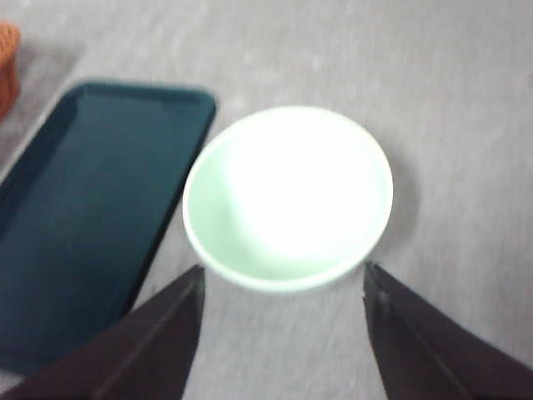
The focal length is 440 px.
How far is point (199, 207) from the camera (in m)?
0.30
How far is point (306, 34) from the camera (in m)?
0.46
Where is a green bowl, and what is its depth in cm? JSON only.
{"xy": [289, 199], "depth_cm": 34.7}
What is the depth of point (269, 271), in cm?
30.3
